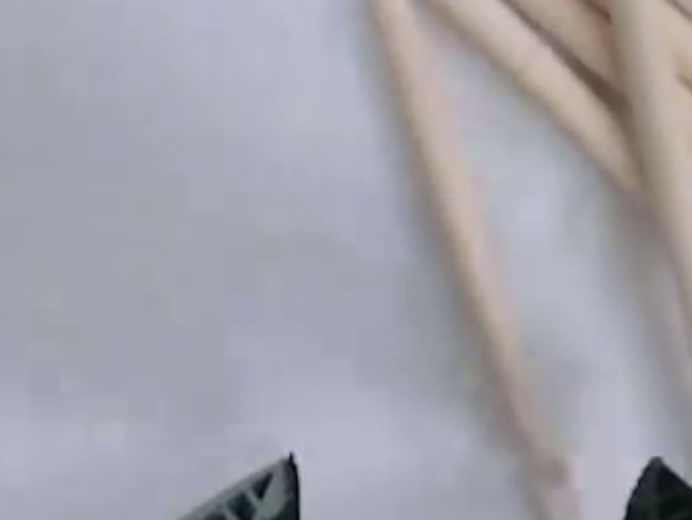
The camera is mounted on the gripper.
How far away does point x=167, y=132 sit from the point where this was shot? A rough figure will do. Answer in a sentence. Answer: The z-distance from the camera to point x=167, y=132 is 133mm.
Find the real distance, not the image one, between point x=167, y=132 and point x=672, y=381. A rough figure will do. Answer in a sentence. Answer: A string stretched from point x=167, y=132 to point x=672, y=381 would measure 87mm.
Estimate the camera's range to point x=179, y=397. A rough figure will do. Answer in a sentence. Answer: Along the camera's viewing axis, point x=179, y=397 is 148mm out.
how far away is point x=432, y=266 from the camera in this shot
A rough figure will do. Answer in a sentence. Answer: The camera sees point x=432, y=266 at a depth of 142mm.
